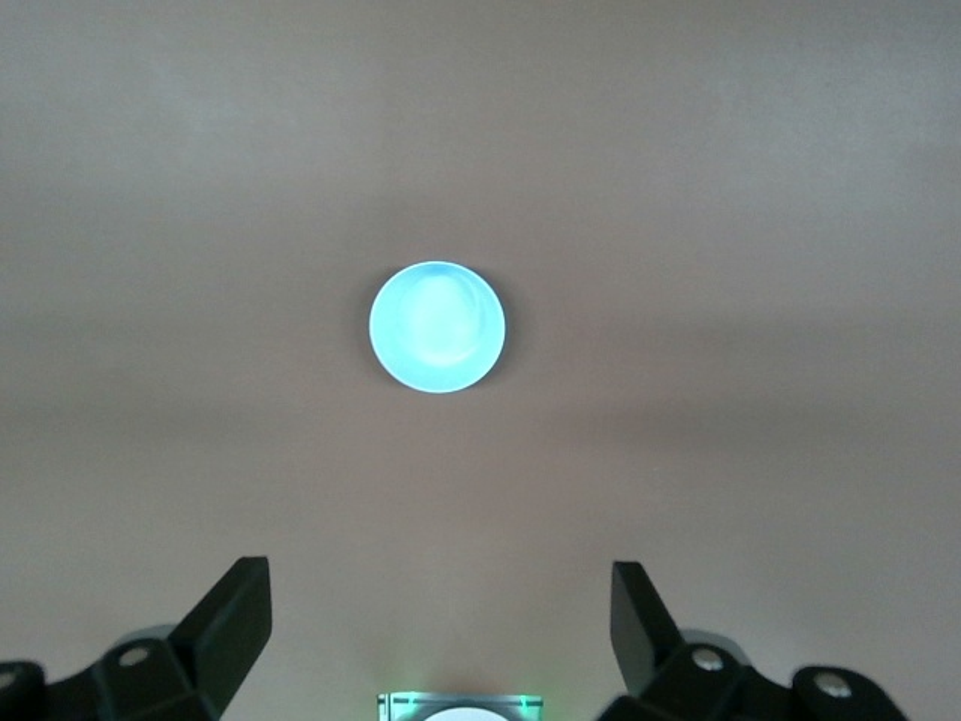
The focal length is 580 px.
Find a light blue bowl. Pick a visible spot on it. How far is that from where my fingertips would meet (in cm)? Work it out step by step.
Where the fingertips would meet: pixel (446, 574), depth ≈ 16.4 cm
Light blue bowl: pixel (439, 326), depth ≈ 56.3 cm
Ahead = object depth - fingertip depth = 56.3 - 16.4 = 39.9 cm
Right of the fingertips ≈ -3.3 cm
Down from the fingertips ≈ -9.5 cm
Straight-line distance = √(ahead² + right² + down²) = √(39.9² + (-3.3)² + (-9.5)²) = 41.1 cm
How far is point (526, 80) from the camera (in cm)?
50.4
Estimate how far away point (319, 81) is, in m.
0.503
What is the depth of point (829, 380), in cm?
58.1
